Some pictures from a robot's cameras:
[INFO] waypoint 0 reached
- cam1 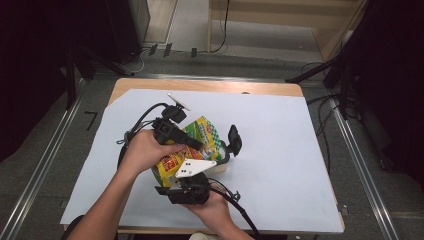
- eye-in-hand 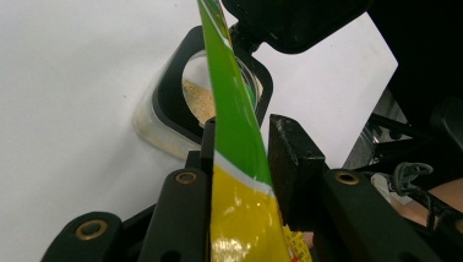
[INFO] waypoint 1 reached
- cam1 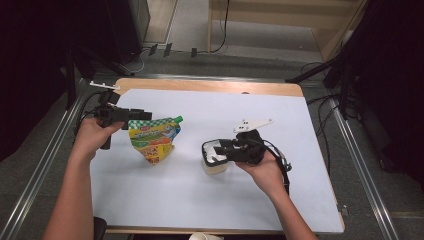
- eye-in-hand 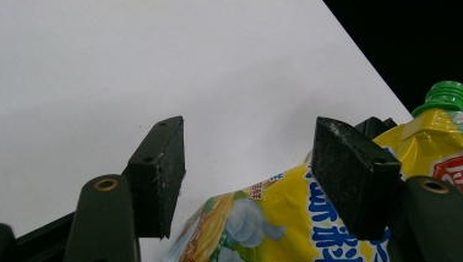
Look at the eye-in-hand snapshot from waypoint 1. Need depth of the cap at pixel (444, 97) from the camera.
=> That's 124 mm.
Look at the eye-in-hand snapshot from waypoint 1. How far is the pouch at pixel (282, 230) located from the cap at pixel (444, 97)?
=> ~97 mm
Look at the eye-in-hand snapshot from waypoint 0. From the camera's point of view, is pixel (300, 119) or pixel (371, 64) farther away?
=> That would be pixel (371, 64).
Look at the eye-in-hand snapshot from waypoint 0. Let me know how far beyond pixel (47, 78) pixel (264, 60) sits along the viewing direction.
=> The gap is 114 mm.
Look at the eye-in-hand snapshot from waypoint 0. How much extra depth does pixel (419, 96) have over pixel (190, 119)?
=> The gap is 1088 mm.
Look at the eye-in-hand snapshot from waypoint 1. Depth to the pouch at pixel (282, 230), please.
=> About 127 mm from the camera.
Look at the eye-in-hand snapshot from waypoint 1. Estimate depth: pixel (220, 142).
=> The depth is 274 mm.
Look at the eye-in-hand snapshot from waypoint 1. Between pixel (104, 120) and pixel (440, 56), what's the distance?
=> Straight line: 816 mm.
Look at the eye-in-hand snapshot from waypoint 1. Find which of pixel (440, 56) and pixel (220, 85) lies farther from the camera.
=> It would be pixel (440, 56).
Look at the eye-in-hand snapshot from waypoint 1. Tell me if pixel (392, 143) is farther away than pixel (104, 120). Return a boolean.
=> false
